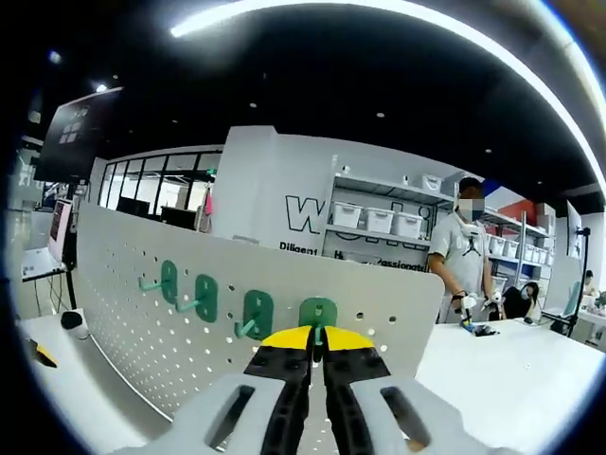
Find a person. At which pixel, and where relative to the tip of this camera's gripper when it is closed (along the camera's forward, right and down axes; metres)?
(459, 256), offset (0.778, 0.808, 0.079)

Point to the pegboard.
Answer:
[142,332]

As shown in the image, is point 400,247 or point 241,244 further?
point 400,247

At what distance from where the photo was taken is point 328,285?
0.454 ft

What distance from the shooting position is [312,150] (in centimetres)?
267.8

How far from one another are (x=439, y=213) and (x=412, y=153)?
985 millimetres

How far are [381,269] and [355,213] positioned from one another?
6.325 ft

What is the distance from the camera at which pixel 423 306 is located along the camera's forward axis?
0.13m

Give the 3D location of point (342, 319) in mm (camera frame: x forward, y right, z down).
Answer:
(136, 21, 64)

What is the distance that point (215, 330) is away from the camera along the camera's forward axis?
0.15m

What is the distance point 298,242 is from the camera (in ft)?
8.64

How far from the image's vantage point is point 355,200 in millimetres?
2560

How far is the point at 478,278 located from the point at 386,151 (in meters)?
2.24

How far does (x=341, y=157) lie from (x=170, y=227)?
8.961 ft

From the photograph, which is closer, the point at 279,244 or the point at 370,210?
the point at 370,210

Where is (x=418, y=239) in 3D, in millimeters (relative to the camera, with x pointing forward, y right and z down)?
(2016, 1154, 76)

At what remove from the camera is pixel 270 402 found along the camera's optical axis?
0.04m

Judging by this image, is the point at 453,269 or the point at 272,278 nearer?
the point at 272,278

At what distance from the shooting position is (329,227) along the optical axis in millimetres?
2071
